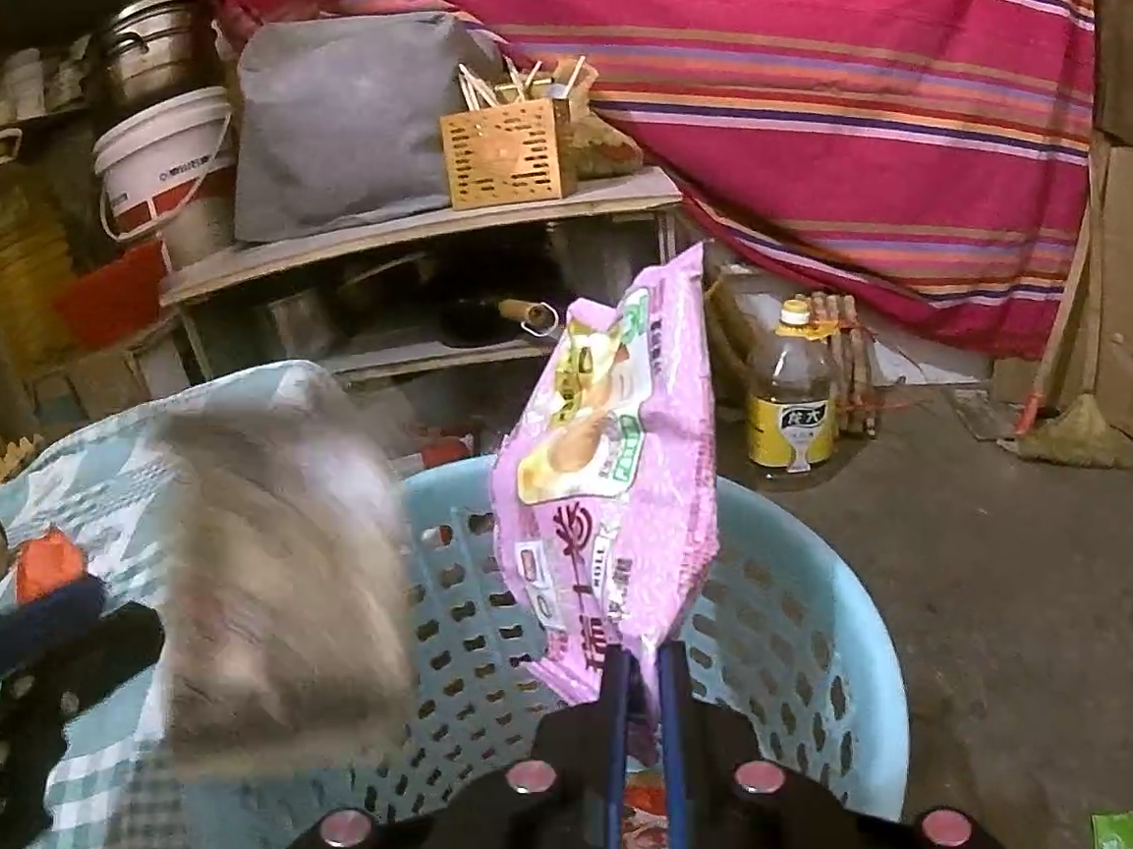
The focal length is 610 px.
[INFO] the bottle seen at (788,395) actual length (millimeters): 304
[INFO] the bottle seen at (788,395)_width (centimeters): 14.5
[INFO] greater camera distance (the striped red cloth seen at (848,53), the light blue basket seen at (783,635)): striped red cloth
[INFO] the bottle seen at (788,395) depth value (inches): 39.6
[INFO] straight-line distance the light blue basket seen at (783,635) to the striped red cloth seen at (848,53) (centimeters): 106.4
